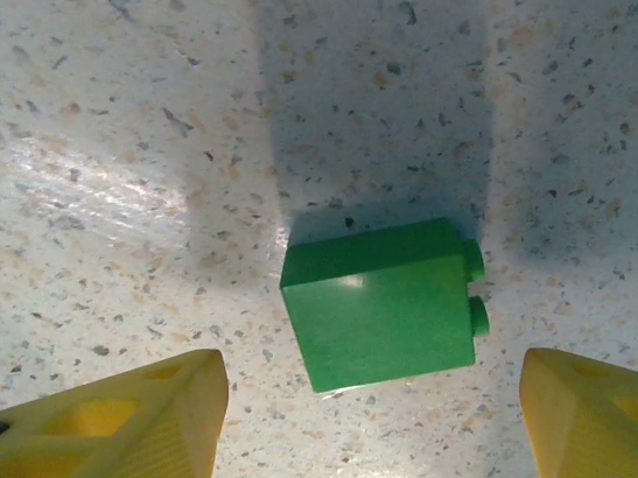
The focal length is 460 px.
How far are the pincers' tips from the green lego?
1.4 centimetres in a straight line.

